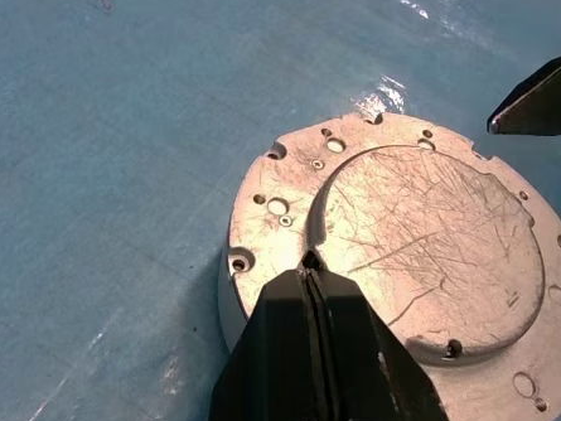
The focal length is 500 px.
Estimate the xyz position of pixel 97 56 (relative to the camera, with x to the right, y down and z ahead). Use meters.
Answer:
(-0.070, -0.060, 0.189)

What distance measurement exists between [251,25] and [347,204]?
133 mm

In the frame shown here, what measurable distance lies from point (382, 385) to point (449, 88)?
0.20 metres

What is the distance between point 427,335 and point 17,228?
118 mm

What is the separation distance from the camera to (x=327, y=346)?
7.2cm

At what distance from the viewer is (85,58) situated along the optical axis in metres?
0.19

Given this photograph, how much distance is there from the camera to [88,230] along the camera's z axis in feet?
0.49

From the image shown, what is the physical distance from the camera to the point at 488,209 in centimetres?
12.4

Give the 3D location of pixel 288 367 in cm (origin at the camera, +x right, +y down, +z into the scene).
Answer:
(0.1, 2.1, 6.7)

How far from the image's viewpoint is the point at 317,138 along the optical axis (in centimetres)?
13.6

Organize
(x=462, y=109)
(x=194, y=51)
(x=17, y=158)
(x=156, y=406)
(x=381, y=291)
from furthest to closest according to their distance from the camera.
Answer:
(x=462, y=109), (x=194, y=51), (x=17, y=158), (x=156, y=406), (x=381, y=291)

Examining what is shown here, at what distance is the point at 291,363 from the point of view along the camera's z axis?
6.8 cm

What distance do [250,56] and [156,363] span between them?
0.13m

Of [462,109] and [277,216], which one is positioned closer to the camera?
[277,216]

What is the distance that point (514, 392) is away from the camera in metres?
0.11

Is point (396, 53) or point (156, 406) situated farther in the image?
point (396, 53)

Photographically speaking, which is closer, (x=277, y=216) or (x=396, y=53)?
(x=277, y=216)

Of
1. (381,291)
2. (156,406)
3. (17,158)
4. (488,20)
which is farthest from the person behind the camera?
(488,20)

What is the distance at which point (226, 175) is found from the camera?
0.17 m

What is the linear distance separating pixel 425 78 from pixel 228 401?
0.665 ft

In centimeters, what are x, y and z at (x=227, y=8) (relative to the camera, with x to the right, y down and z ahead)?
(-2.4, -9.0, 22.1)

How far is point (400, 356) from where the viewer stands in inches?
2.79

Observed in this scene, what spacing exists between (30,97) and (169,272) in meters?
0.08
